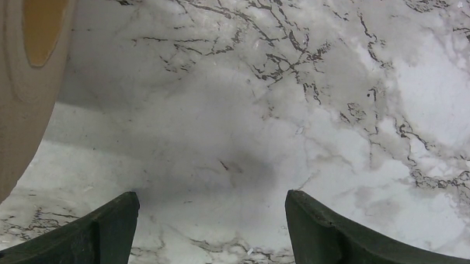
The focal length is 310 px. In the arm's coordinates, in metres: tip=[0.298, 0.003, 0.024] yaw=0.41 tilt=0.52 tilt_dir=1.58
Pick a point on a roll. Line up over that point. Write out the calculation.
Roll: at (24, 8)
Where the gripper would land: (206, 184)
Offset right in the image ≈ -0.046 m
Offset up in the image ≈ 0.079 m
Image right, in the arm's axes = (cos(yaw), sin(yaw)) = (cos(0.41), sin(0.41)) = (0.917, 0.399)
Image up, in the arm's axes = (-sin(yaw), cos(yaw)) = (-0.399, 0.917)
Move = offset right * image right + offset up * image up = -0.046 * (0.917, 0.399) + 0.079 * (-0.399, 0.917) = (-0.074, 0.054) m
New position = tip + move = (0.298, 0.003) + (-0.074, 0.054) = (0.224, 0.057) m
Distance to move = sqrt((-0.074)^2 + 0.054^2) = 0.092 m
Lined up before moving (within 0.02 m)? 0.092 >= 0.02, so no
